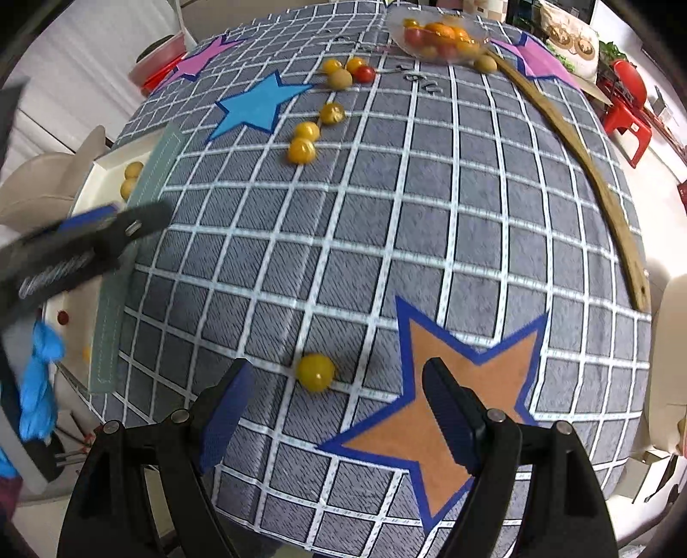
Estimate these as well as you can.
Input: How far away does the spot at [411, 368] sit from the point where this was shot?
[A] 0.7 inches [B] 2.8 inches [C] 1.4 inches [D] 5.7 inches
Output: D
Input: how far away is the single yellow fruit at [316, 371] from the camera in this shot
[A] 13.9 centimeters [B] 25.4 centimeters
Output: A
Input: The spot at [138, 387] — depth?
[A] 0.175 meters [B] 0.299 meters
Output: A
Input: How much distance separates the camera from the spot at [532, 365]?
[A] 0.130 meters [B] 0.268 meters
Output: A
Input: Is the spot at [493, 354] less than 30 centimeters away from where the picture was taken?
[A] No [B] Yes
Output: B
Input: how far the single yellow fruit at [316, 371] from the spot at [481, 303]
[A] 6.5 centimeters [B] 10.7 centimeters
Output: B
